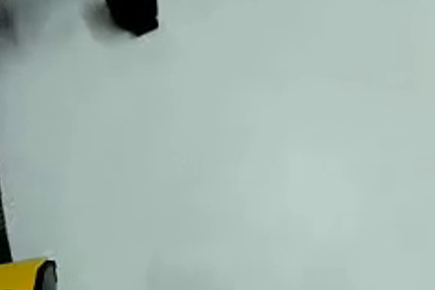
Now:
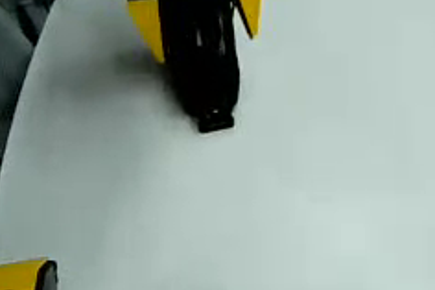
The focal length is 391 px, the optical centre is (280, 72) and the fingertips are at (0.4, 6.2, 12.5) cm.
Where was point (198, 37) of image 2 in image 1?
out of view
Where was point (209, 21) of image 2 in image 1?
out of view
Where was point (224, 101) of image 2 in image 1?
[151, 18]
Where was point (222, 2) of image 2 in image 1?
out of view
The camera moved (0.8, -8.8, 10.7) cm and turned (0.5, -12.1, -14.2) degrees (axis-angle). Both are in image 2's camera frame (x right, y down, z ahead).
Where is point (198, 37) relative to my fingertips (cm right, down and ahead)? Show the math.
Match in image 1: out of view, so can't triangulate
Depth by eye ≈ 23.7 cm
Right of the camera = (x - centre x) * depth / focal length = (198 - 280) * 23.7 / 391 = -5.0 cm
Down from the camera = (y - centre y) * depth / focal length = (37 - 72) * 23.7 / 391 = -2.1 cm
Offset = (right, down, depth) - fingertips = (-5.0, -2.1, 23.7) - (0.4, 6.2, 12.5) = (-5.4, -8.3, 11.2) cm
Between the fingers? no
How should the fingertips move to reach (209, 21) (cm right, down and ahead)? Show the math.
Match in image 1: out of view, so can't triangulate
Depth by eye ≈ 23.6 cm
Right of the camera ≈ -4.4 cm
Down from the camera ≈ -3.2 cm
Offset = (right, down, depth) - fingertips = (-4.4, -3.2, 23.6) - (0.4, 6.2, 12.5) = (-4.8, -9.4, 11.1) cm
Between the fingers? no
